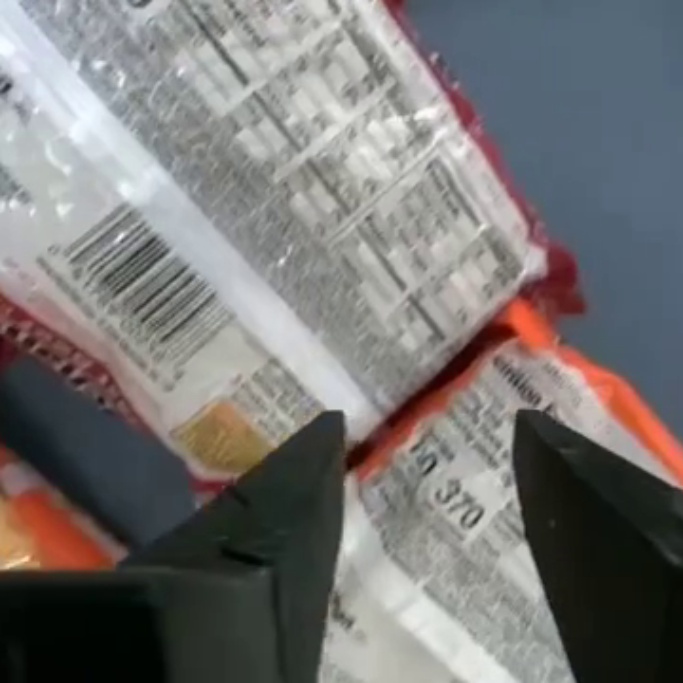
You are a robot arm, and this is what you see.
**Question:** Horizontally speaking, is the orange packet at (494, 503) right of the tool tip? Yes or no?
**Answer:** Yes.

**Question:** Along the gripper frame's vertical axis, how far is the orange packet at (494, 503) from where the gripper points? Roughly is fine.
**Answer:** 2 cm down.

